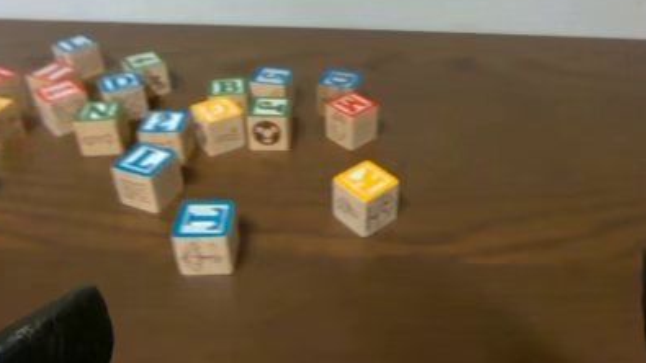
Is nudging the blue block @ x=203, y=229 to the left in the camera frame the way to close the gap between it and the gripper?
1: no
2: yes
1: no
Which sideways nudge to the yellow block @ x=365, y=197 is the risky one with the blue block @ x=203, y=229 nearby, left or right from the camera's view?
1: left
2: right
1: left
